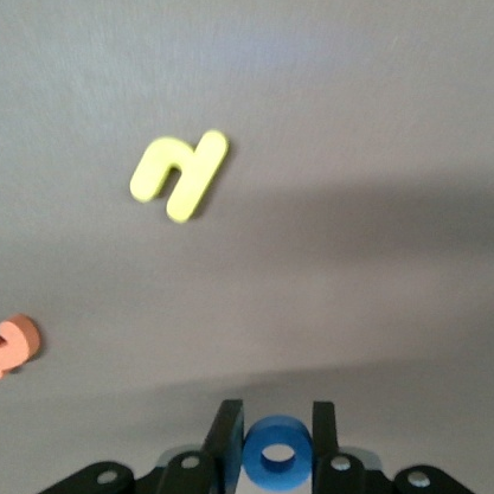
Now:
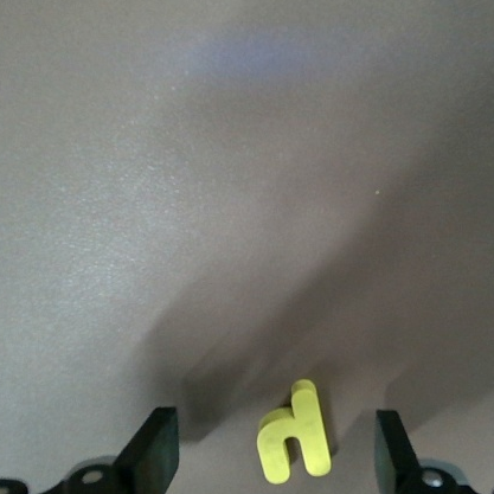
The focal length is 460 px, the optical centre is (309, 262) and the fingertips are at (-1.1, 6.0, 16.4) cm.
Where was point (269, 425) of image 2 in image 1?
[169, 140]
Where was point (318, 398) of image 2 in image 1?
[225, 152]
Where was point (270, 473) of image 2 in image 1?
[136, 184]
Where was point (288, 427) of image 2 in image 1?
[182, 157]
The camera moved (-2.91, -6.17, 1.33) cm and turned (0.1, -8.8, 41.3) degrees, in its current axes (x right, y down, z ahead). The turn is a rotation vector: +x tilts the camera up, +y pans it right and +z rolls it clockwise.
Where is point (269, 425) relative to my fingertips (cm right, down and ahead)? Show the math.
Same point in image 1: (169, 140)
Lens distortion: small
With the camera's turn undone = (169, 140) rotated by (-0.1, 8.8, -41.3) degrees = (195, 240)
Disparity in y = 240 − 425 = -185 px
Pixels from centre = 240 − 262 = -22 px
Depth = (focal length × move down − pixels from centre × move ahead) / disparity = (460 × (-6.17) − (-22) × 1.33) / (-185) = (-2838.2 − (-29.26)) / (-185) = -2808.94 / (-185) = 15.2 cm
Right of the camera = (x − centre x) × depth / focal length = (269 − 309) × 15.2 / 460 = -1.3 cm
Down from the camera = (y − centre y) × depth / focal length = (425 − 262) × 15.2 / 460 = 5.4 cm
Offset = (right, down, depth) − fingertips = (-1.3, 5.4, 15.2) − (-1.1, 6.0, 16.4) = (-0.2, -0.6, -1.2) cm
If I closed now, would that point be between the fingertips? yes
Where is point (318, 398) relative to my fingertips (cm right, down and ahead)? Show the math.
Same point in image 1: (225, 152)
Lens distortion: small
With the camera's turn undone = (225, 152) rotated by (-0.1, 8.8, -41.3) degrees = (241, 212)
Disparity in y = 212 − 398 = -186 px
Pixels from centre = 212 − 262 = -50 px
Depth = (focal length × move down − pixels from centre × move ahead) / disparity = (460 × (-6.17) − (-50) × 1.33) / (-186) = (-2838.2 − (-66.5)) / (-186) = -2771.7 / (-186) = 14.9 cm
Right of the camera = (x − centre x) × depth / focal length = (318 − 309) × 14.9 / 460 = 0.3 cm
Down from the camera = (y − centre y) × depth / focal length = (398 − 262) × 14.9 / 460 = 4.4 cm
Offset = (right, down, depth) − fingertips = (0.3, 4.4, 14.9) − (-1.1, 6.0, 16.4) = (1.4, -1.6, -1.5) cm
If I closed now, would that point be between the fingertips? maybe
